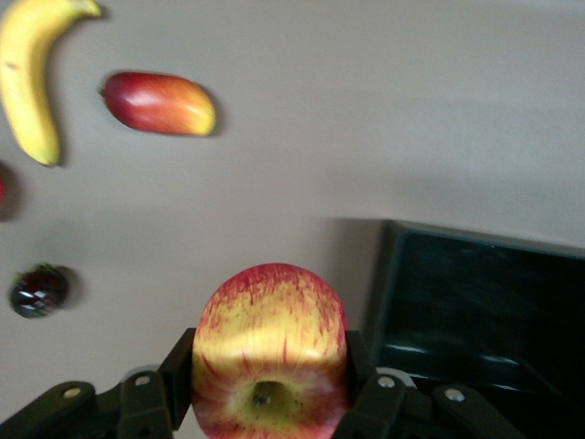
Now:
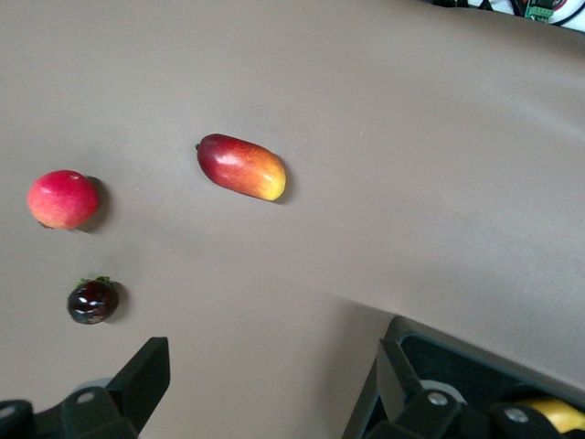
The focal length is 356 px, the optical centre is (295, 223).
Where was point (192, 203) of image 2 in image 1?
[116, 159]
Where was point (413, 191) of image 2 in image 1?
[349, 91]
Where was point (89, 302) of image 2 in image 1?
[35, 294]
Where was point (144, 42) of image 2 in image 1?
out of view
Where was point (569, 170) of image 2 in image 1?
[494, 35]
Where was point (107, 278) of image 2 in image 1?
[47, 264]
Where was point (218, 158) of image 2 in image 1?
[131, 100]
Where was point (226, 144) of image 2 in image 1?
[134, 81]
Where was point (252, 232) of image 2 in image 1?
[193, 174]
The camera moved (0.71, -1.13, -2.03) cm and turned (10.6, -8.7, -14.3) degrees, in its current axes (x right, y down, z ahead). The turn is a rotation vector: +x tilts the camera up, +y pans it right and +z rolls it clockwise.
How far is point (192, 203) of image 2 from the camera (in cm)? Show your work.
In image 1: (116, 159)
Lens distortion: small
Corrected for the turn = (116, 159) rotated by (-10.6, 8.7, 14.3) degrees = (194, 194)
Disparity in y = 194 - 203 = -9 px, too small to triangulate
Depth ≈ 48.8 cm
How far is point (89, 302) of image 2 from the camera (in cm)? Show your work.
In image 1: (35, 294)
Lens distortion: small
Corrected for the turn = (35, 294) rotated by (-10.6, 8.7, 14.3) degrees = (86, 297)
Disparity in y = 297 - 302 = -5 px, too small to triangulate
Depth ≈ 46.3 cm
